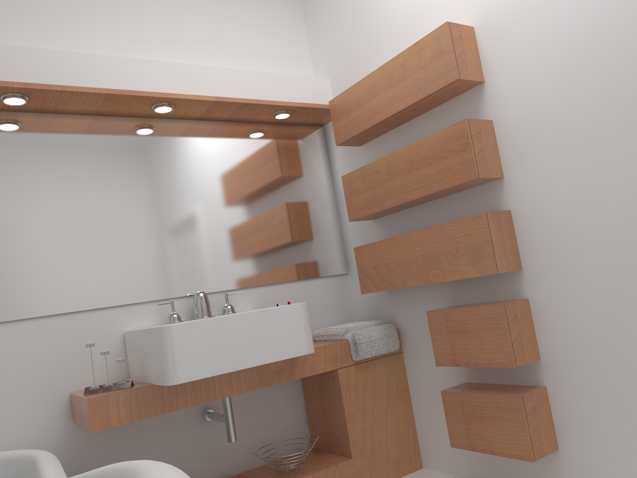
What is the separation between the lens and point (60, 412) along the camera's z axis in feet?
7.45

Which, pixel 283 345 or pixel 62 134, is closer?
pixel 283 345

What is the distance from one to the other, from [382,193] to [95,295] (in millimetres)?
1385

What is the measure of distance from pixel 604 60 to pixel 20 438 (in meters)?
2.59

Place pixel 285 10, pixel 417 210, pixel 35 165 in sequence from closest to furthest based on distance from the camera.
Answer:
pixel 35 165 → pixel 417 210 → pixel 285 10

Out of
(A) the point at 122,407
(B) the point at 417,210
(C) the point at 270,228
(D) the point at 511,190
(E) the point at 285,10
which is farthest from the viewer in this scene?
(E) the point at 285,10

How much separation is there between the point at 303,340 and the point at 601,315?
114 centimetres

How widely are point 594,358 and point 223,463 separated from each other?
5.54ft

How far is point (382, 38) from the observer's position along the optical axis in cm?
279

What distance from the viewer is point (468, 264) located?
7.35 feet

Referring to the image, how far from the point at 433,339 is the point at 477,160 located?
80 cm

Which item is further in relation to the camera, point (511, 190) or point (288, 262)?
point (288, 262)

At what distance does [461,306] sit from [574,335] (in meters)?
0.47

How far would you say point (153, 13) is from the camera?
2.82 meters

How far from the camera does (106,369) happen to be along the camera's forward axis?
219cm

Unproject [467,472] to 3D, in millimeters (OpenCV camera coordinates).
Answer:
(688, 1079, 2549)

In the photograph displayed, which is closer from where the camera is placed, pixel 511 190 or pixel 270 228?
pixel 511 190

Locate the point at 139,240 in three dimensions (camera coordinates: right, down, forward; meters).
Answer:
(-0.83, 0.01, 2.56)

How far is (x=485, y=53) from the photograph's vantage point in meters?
2.29

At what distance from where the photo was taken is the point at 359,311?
313cm

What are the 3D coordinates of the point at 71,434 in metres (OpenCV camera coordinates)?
(-1.02, 0.81, 2.28)

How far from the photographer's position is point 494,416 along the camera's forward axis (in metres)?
2.19

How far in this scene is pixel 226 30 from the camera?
3.03m
